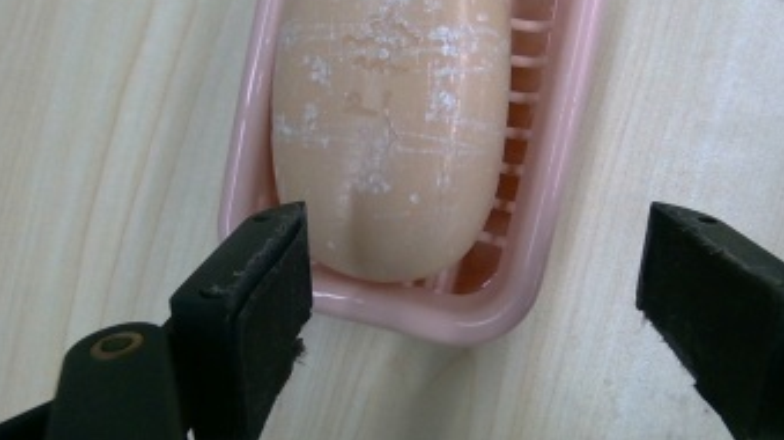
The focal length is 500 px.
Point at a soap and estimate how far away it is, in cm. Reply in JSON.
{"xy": [394, 70], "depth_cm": 11.2}
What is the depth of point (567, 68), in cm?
12.4
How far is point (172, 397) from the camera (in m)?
0.056
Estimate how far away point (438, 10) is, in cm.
11.1
